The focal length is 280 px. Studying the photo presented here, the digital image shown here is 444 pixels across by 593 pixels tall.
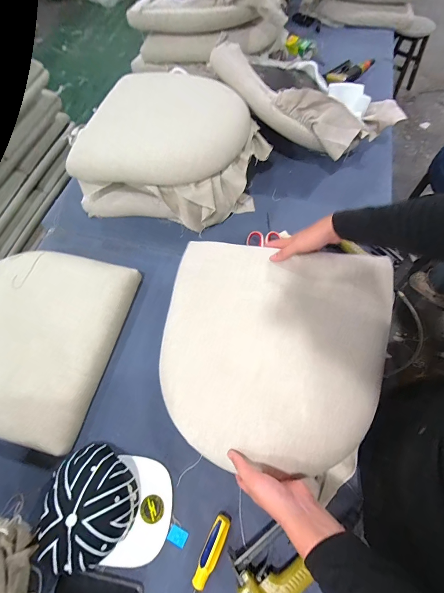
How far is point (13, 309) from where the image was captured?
2.237 feet

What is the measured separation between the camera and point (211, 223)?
832 millimetres

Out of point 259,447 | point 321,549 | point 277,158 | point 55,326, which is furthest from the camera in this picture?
point 277,158

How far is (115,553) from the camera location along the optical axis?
53.4 cm

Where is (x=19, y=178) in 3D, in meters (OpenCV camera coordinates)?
(-0.922, -0.536, 1.279)

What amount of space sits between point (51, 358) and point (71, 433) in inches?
6.60

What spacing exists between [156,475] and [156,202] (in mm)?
713

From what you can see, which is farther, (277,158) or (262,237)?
(277,158)

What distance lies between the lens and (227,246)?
0.662m

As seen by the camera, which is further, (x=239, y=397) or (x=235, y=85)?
(x=235, y=85)

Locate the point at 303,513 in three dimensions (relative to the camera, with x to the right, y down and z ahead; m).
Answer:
(0.118, 0.314, 0.407)

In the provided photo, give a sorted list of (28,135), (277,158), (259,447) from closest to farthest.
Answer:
(259,447), (277,158), (28,135)

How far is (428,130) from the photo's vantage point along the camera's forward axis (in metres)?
2.042

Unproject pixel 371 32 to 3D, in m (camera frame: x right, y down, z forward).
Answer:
(0.683, -1.203, 1.279)

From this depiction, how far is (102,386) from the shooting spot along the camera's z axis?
0.650m

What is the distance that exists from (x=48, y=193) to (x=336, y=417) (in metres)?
1.547

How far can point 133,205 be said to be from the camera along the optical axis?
2.837 feet

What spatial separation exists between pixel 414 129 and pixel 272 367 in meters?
2.428

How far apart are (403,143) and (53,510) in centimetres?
258.9

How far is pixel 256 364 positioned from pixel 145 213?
1.995 feet

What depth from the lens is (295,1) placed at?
55.19 inches

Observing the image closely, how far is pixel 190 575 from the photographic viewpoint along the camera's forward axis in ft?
1.725

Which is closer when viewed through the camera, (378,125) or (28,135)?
(378,125)
